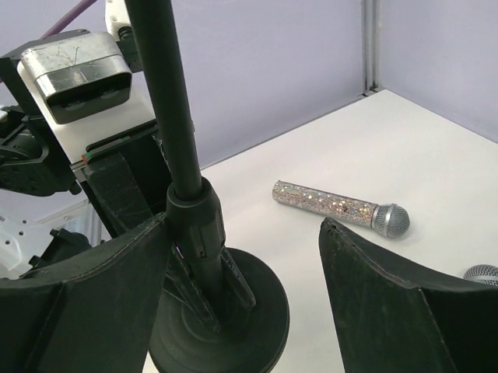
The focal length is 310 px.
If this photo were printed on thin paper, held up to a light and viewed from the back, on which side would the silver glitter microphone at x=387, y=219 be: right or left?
left
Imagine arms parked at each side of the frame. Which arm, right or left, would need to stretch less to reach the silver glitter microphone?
right
